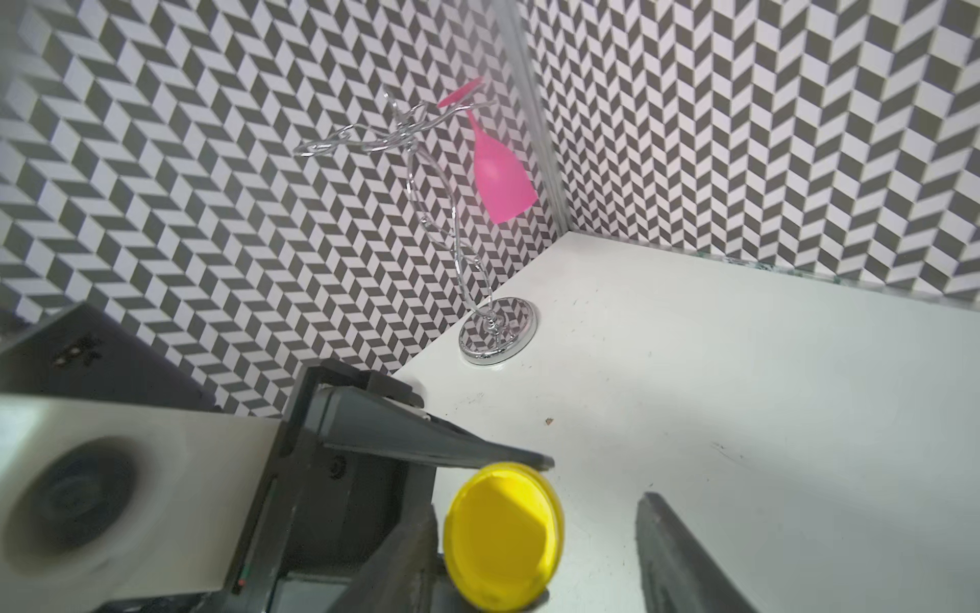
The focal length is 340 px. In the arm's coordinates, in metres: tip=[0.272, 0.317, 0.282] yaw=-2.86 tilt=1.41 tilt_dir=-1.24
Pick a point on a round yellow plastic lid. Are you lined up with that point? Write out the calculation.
Round yellow plastic lid: pixel (503, 535)
Spot straight below the gripper: (531, 517)
Error right in the picture ≈ -0.007 m
Error up in the picture ≈ -0.004 m
Picture right, in the arm's axes = (cos(yaw), sin(yaw)) = (cos(-2.86), sin(-2.86)) = (-0.961, -0.278)
Picture up, in the arm's axes = (-sin(yaw), cos(yaw)) = (0.278, -0.961)
Move = error right × picture right + error up × picture up = -0.007 × (-0.961, -0.278) + (-0.004) × (0.278, -0.961) = (0.006, 0.006) m
New position = tip + move = (0.272, 0.317) + (0.006, 0.006) = (0.278, 0.323) m
Distance to move = √(0.006² + 0.006²) = 0.008 m
Lined up (within 0.02 m)? 0.008 < 0.02, so yes
